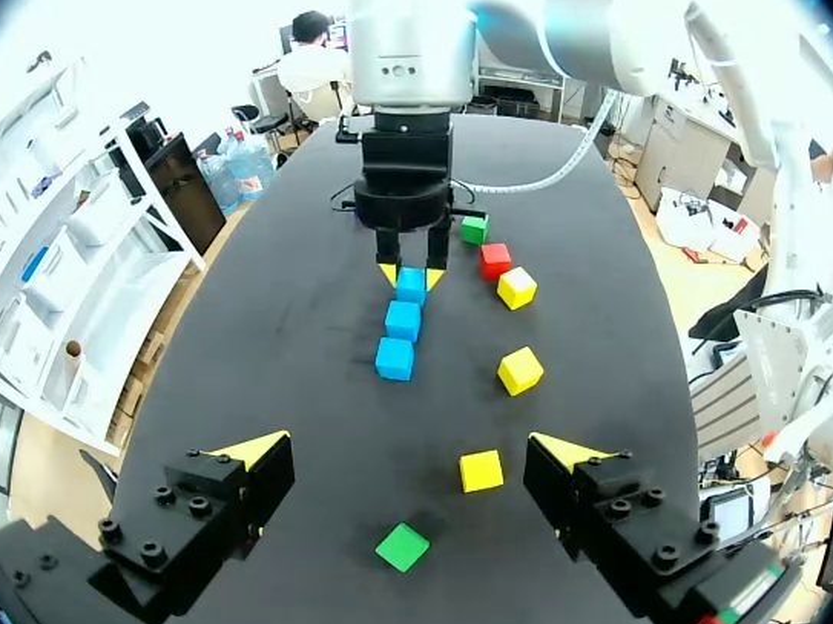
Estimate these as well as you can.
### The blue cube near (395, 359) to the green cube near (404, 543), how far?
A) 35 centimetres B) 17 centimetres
B) 17 centimetres

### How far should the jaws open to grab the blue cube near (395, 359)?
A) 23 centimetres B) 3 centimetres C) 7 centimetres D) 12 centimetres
B) 3 centimetres

